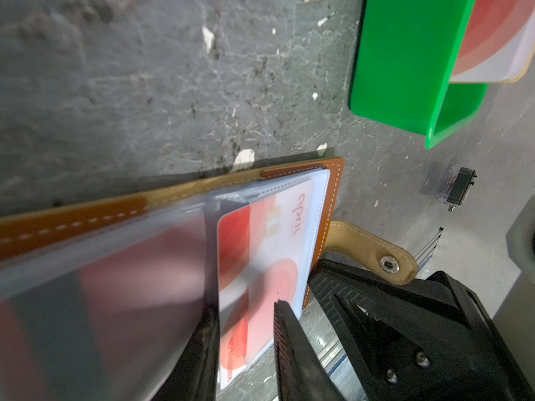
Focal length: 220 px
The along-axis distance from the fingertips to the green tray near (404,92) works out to 4.2 cm.
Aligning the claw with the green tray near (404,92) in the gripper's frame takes 6.8 cm to the right and 7.9 cm up.
